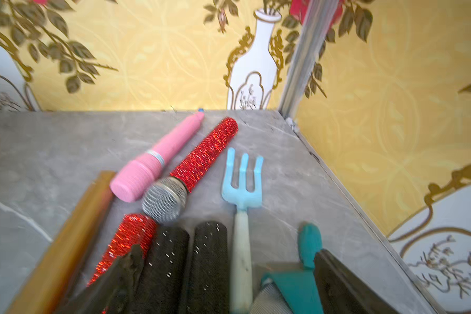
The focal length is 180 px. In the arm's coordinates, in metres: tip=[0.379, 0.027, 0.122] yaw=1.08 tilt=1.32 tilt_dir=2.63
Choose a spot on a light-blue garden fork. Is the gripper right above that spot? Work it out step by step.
Light-blue garden fork: pixel (241, 185)
Spot straight below the gripper: (214, 300)
Offset right in the image: about 0.038 m
Offset up in the image: about 0.146 m
Image right, in the arm's axes = (cos(yaw), sin(yaw)) = (cos(1.08), sin(1.08)) = (0.471, 0.882)
Image up, in the arm's axes = (-sin(yaw), cos(yaw)) = (-0.882, 0.471)
Move = offset right * image right + offset up * image up = 0.038 * (0.471, 0.882) + 0.146 * (-0.882, 0.471) = (-0.111, 0.102) m
Target = tip + move = (0.379, 0.027) + (-0.111, 0.102) = (0.268, 0.129) m
Distance to move = sqrt((-0.111)^2 + 0.102^2) = 0.151 m
Lined up (within 0.02 m)? 0.151 >= 0.02, so no
